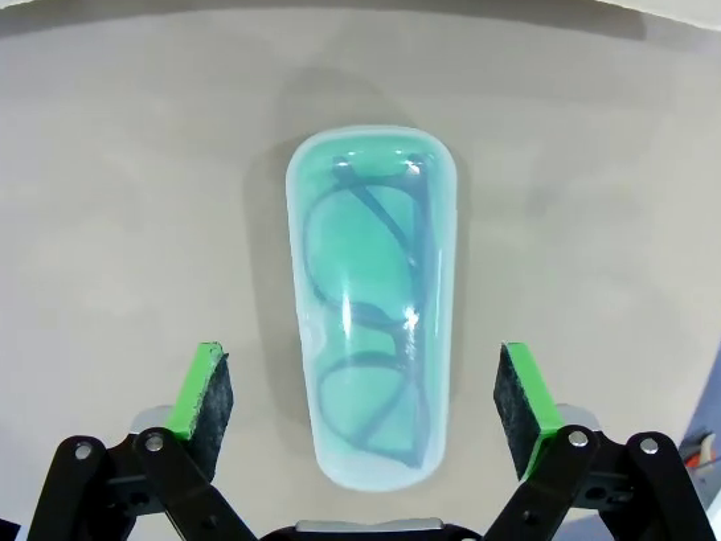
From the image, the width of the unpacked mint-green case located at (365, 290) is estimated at 67 mm.
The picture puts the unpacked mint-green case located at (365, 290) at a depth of 190 mm.
